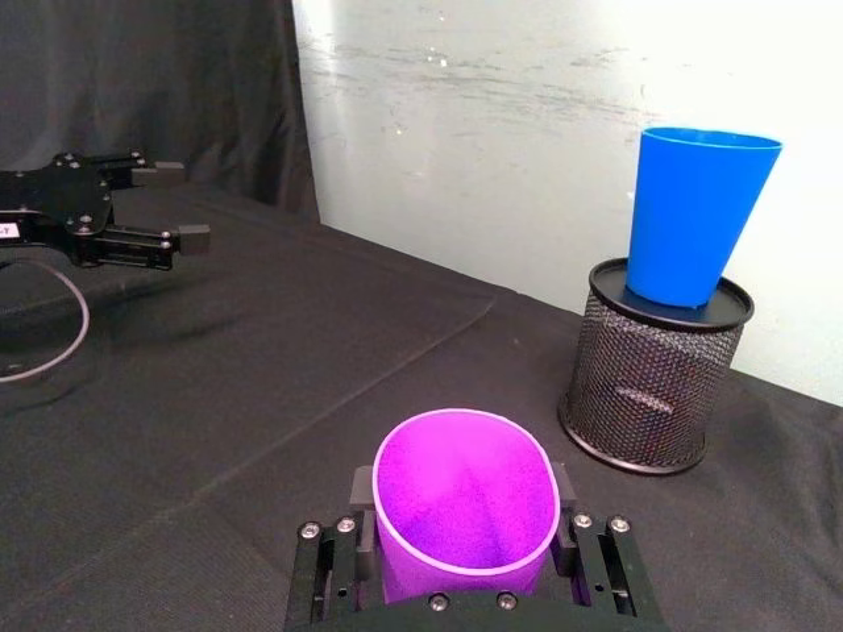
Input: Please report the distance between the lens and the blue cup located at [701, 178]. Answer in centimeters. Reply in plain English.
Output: Estimated at 23.3 cm.
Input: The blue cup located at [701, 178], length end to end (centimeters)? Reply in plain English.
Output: Somewhere around 9.5 cm.
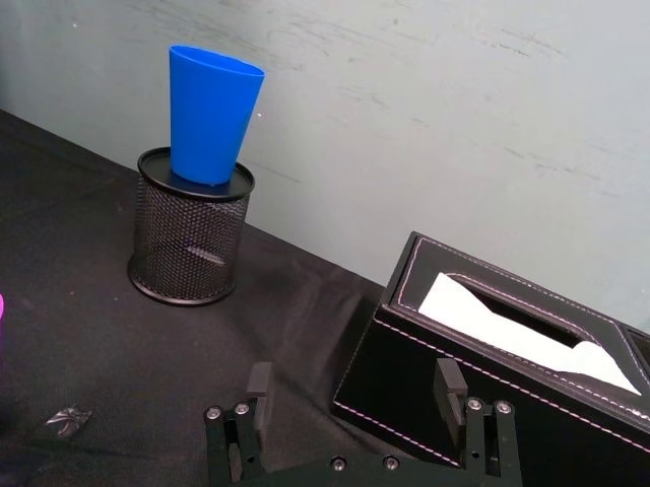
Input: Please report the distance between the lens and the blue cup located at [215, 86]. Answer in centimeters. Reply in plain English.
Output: Estimated at 24.6 cm.
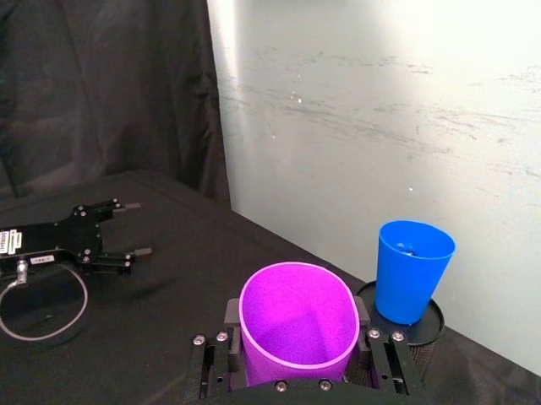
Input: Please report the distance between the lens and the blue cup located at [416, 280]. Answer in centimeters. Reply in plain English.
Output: Estimated at 27.6 cm.
